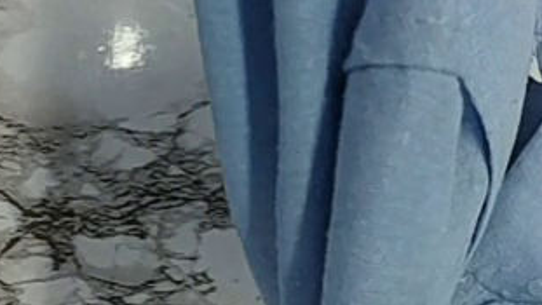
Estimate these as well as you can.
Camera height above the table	10.7 in.
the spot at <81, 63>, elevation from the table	0.0 in.
